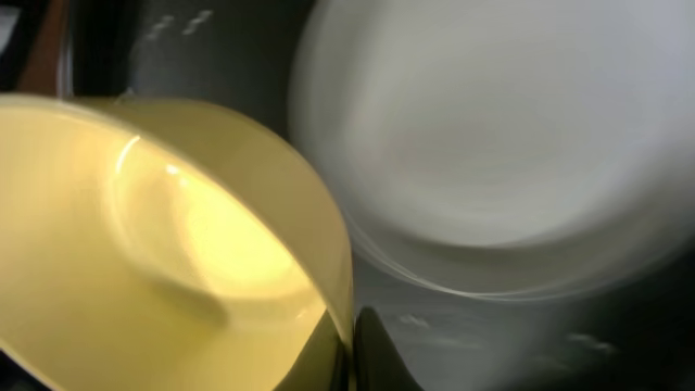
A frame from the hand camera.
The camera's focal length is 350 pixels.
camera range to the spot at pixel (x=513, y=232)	19.2 cm
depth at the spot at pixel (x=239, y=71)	19.0 cm
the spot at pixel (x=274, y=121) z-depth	19.5 cm
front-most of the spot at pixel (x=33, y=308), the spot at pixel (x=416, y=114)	The spot at pixel (x=33, y=308)
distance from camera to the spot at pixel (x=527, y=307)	20.3 cm
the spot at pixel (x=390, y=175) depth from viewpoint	19.3 cm
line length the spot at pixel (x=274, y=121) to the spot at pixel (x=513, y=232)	14.5 cm
